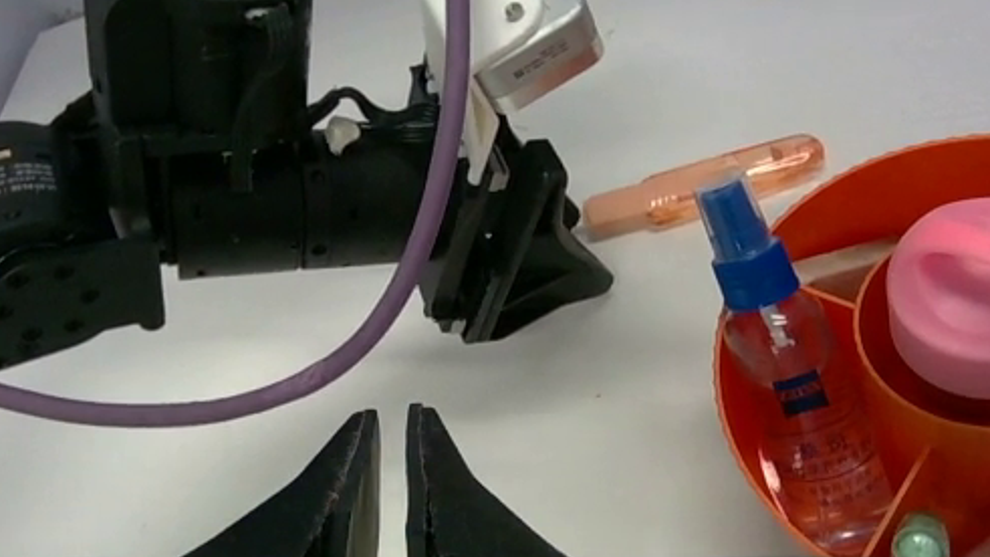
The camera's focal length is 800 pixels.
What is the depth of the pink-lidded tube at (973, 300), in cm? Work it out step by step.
Physical span ≈ 4.6 cm
Edge pixels: (973, 198), (973, 398)
Span in pixels = 398 - 198 = 200 px
Depth = focal length · physical span / span in pixels = 800 · 4.6 / 200 = 18.4 cm
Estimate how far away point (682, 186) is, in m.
0.388
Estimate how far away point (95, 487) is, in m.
0.524
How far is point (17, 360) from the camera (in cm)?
27.2
